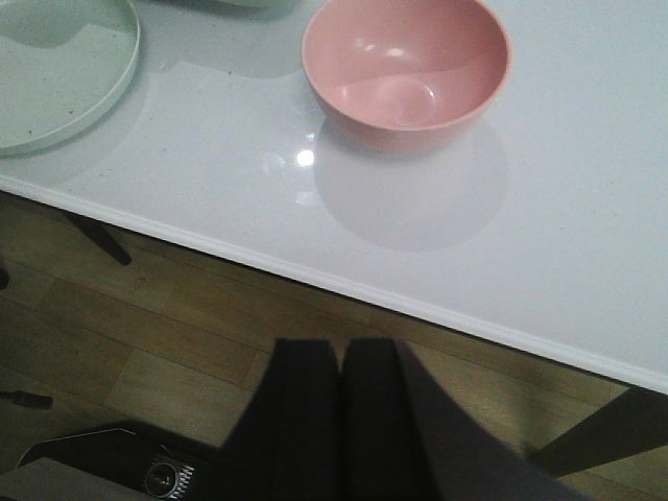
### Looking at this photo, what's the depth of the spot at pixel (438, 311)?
Approximately 31.4 cm

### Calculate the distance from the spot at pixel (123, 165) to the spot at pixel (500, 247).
Approximately 26.5 cm

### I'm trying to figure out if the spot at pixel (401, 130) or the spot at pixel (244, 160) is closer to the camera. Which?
The spot at pixel (401, 130)

